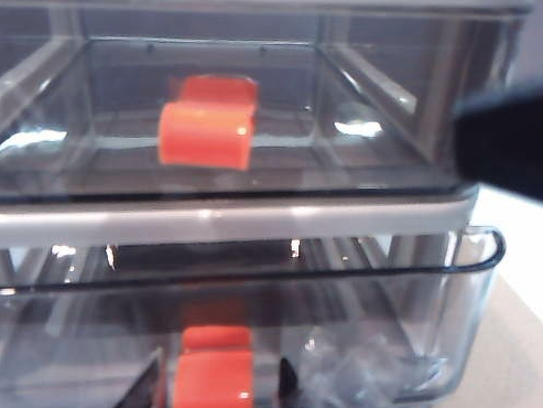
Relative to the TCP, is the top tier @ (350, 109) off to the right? Yep
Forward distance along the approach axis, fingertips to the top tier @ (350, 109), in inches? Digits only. 1.4
